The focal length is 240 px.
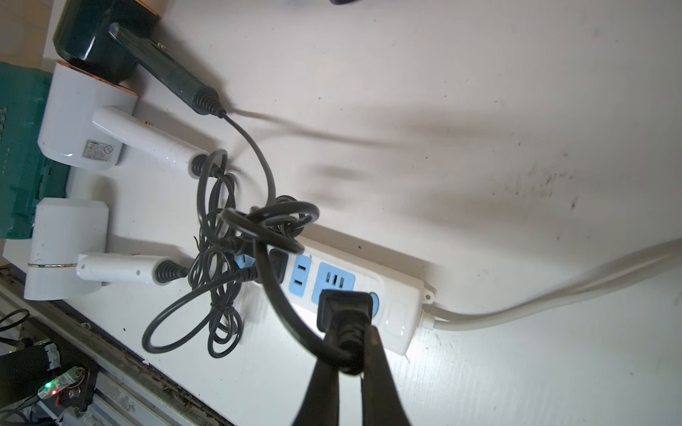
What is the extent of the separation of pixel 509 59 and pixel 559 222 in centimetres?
12.4

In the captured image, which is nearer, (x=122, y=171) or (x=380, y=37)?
(x=380, y=37)

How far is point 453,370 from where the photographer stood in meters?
0.19

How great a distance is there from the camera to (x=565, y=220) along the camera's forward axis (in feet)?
0.56

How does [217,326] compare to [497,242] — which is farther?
[217,326]

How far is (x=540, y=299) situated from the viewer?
0.572 ft

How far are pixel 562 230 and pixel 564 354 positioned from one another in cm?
8.2

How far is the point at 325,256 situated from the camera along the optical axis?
201mm

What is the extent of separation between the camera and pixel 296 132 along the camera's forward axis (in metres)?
0.25

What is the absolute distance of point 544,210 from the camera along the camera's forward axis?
176 millimetres

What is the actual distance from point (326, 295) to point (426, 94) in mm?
181

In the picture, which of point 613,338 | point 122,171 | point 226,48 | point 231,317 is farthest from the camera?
point 122,171

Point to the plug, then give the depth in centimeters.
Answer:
(347, 309), 10.0 centimeters

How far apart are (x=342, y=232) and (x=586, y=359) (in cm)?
19.5

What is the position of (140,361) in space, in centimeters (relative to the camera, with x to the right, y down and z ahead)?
(-27.4, 19.0, 31.8)

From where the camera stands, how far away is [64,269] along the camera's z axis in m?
0.29

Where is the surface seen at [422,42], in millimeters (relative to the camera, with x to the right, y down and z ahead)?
(68, -138, 211)

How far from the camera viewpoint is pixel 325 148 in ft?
0.77
